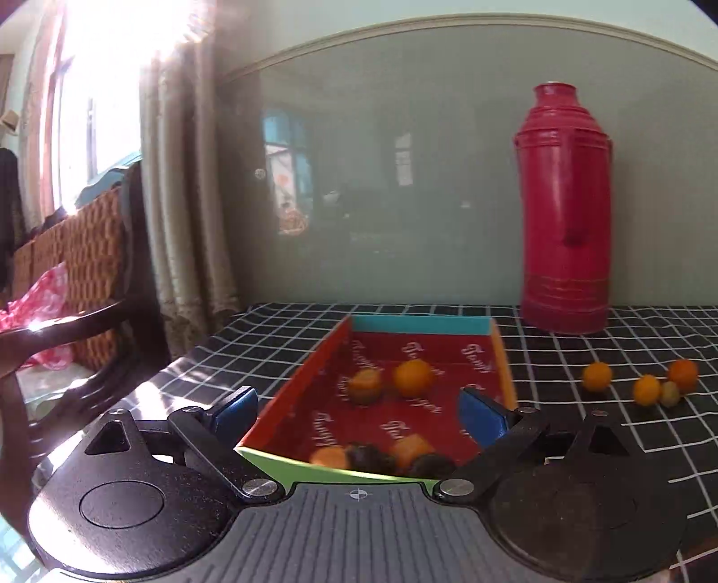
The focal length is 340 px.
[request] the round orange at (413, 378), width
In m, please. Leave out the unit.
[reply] 0.04
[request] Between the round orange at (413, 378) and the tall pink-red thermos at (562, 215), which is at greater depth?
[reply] tall pink-red thermos
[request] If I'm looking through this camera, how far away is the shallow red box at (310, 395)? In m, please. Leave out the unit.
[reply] 0.28
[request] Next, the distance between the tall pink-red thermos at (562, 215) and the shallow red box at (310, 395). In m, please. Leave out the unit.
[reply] 0.36
